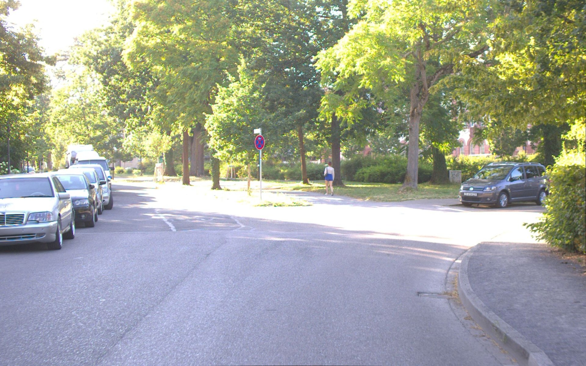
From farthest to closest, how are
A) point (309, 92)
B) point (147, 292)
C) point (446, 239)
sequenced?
point (309, 92)
point (446, 239)
point (147, 292)

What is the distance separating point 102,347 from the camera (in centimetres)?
867

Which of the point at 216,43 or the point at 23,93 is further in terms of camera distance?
the point at 216,43

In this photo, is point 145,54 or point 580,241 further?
point 145,54

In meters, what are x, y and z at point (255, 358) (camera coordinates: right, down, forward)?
(-0.28, 1.43, 8.36)

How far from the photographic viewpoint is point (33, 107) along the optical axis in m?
41.6

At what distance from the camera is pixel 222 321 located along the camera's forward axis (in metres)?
10.3

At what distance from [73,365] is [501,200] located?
31.9 meters

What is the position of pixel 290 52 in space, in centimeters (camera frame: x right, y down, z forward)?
(-6, -701, 5821)

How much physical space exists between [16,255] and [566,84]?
9886mm

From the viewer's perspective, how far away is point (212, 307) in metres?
11.3

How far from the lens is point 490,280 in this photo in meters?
13.8

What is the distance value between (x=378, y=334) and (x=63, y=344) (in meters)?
2.93

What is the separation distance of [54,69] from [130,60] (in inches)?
1100

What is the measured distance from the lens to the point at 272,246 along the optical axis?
19.6 metres

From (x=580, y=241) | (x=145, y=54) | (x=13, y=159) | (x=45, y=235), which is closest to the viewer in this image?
(x=580, y=241)

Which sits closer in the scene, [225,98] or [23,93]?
[23,93]

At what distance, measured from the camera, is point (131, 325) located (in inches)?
391

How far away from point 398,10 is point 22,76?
1532 cm

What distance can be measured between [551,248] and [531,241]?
1.95 m

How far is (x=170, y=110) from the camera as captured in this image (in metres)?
65.8

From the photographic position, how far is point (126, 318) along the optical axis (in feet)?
34.1

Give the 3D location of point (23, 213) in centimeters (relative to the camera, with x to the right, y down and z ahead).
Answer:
(-477, 60, 1862)
